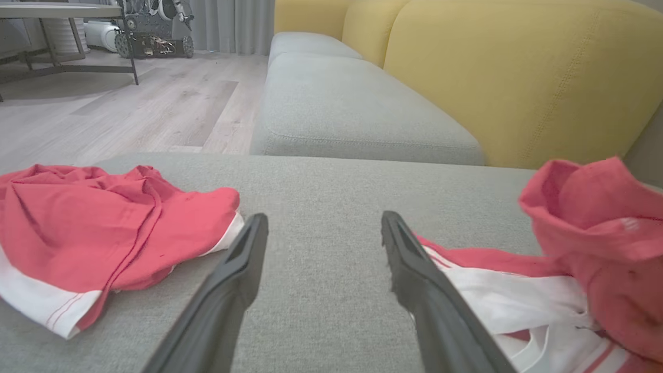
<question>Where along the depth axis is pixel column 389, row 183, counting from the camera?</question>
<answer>39.1 centimetres</answer>
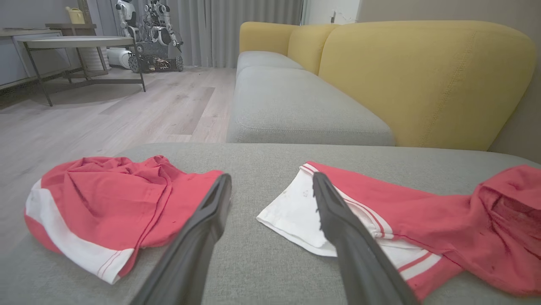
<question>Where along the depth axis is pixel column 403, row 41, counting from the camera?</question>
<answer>73.3 centimetres</answer>
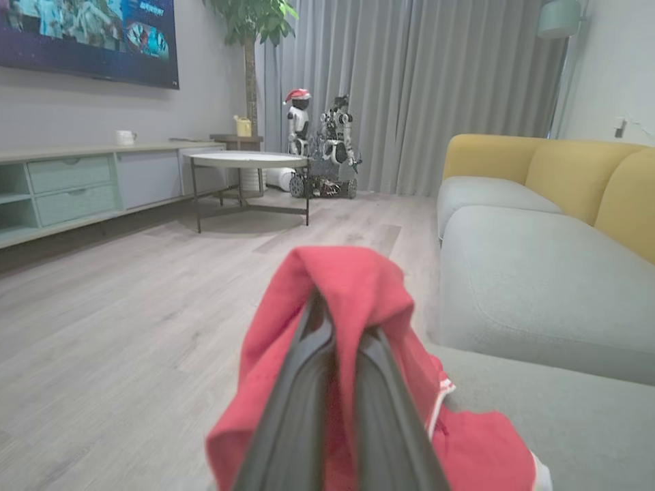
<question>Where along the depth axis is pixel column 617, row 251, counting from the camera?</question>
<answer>94.2 centimetres</answer>
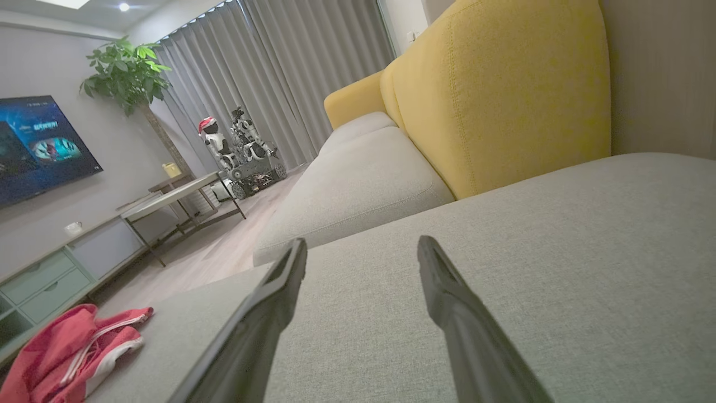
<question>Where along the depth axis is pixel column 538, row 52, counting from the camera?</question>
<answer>46.3 centimetres</answer>
